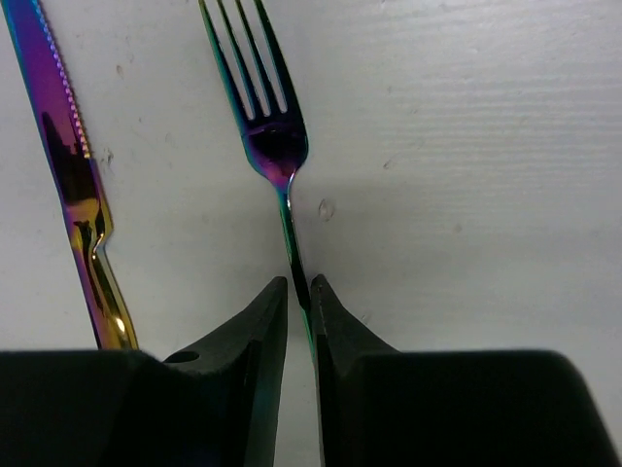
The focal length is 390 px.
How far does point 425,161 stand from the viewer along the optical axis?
0.429ft

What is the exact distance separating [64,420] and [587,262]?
153 mm

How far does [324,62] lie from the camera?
12.7 centimetres

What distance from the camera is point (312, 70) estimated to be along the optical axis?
0.129 m

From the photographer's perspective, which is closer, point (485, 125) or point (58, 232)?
point (485, 125)

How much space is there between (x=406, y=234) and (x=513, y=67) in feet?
0.207

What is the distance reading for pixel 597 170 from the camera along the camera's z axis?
4.85 inches

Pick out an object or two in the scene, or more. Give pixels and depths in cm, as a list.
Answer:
- rainbow fork [275, 146]: 13.8 cm
- rainbow knife [68, 185]: 15.5 cm

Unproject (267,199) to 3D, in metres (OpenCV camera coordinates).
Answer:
(-0.017, -0.014, 0.145)

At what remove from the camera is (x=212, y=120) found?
14.0 cm

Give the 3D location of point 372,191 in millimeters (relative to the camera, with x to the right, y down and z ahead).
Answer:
(21, -16, 137)

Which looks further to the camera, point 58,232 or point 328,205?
point 58,232

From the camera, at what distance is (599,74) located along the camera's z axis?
0.116m

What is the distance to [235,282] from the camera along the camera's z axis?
0.157 metres

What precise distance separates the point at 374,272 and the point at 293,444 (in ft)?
0.306

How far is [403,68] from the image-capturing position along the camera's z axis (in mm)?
124

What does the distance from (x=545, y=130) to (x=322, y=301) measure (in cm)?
9.0
